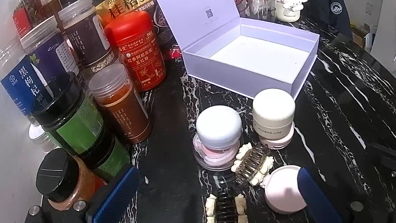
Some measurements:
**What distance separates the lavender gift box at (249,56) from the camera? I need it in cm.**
42.5 centimetres

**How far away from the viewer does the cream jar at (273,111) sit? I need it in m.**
0.212 metres

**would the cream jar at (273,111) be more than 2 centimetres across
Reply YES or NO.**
YES

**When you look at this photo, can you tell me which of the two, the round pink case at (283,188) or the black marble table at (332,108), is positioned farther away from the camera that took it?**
the black marble table

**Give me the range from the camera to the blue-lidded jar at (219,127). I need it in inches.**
7.7 inches

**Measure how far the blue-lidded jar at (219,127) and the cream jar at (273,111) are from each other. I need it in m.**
0.067 metres

